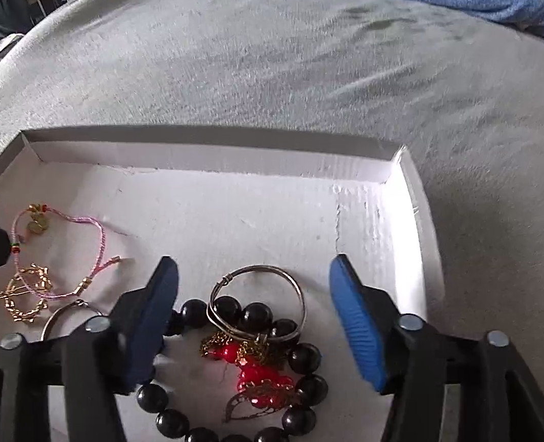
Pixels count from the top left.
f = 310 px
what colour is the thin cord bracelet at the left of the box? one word Pink
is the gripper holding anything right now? No, the jaws are open with nothing gripped between them.
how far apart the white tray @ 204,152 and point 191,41 about 23.7 cm
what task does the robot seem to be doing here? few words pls picking jewellery from a box
